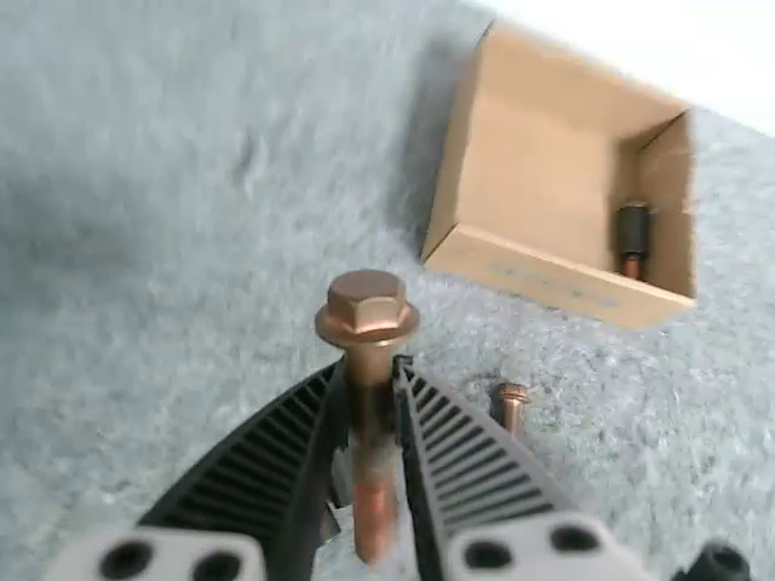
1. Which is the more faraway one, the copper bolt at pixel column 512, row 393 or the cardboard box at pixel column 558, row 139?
the cardboard box
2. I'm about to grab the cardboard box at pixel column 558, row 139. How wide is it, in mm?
157mm
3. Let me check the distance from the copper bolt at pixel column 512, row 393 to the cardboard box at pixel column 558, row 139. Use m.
0.187m
